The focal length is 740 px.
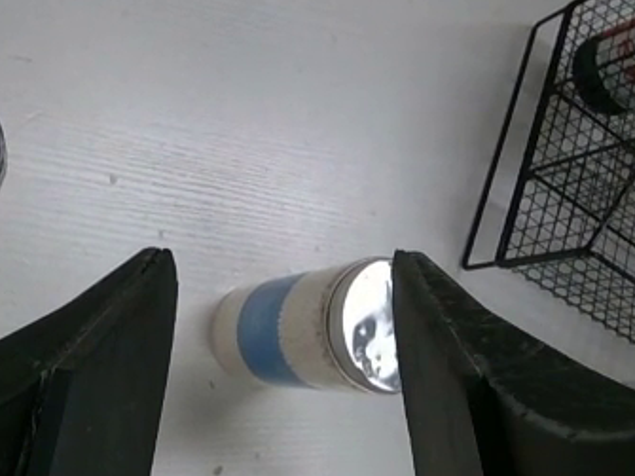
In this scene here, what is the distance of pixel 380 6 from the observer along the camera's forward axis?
20.57 inches

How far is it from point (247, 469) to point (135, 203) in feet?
0.54

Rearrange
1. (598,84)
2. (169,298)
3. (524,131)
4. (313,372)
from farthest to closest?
(524,131)
(598,84)
(313,372)
(169,298)

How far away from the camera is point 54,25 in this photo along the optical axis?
16.19 inches

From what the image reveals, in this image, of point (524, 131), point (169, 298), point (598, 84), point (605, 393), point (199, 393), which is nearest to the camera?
point (605, 393)

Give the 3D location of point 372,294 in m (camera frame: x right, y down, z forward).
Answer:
(0.023, 0.023, 0.311)

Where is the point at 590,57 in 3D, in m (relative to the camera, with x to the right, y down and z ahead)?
(0.197, -0.130, 0.527)

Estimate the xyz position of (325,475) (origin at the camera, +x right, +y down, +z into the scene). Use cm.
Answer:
(0.4, 14.0, 45.2)

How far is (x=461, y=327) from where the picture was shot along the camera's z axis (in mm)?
100

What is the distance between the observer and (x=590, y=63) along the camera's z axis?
20.70 inches

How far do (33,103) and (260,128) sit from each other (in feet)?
0.45

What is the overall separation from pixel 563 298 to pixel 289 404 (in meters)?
0.24

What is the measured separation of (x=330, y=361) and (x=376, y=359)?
0.80 inches

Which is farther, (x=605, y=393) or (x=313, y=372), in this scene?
(x=313, y=372)

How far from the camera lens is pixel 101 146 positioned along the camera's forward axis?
41.5cm

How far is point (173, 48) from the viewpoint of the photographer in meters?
0.44

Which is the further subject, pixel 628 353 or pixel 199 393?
pixel 628 353

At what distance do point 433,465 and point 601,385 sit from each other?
32 millimetres

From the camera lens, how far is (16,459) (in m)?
0.07

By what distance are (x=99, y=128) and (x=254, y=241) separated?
113 mm

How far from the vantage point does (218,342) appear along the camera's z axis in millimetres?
423

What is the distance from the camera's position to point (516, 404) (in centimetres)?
7.2

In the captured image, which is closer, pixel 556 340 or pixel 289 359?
pixel 289 359
